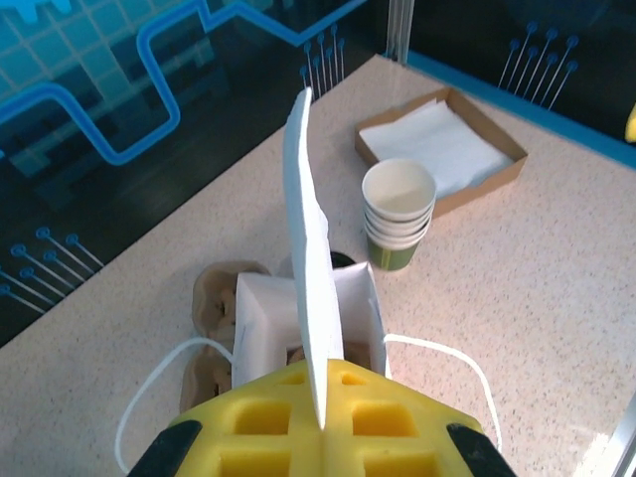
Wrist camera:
Against the top cup, in depth from the camera, the lid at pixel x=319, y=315 is closer.
In image terms, the vertical direction the top cup must move to reach the lid is down.
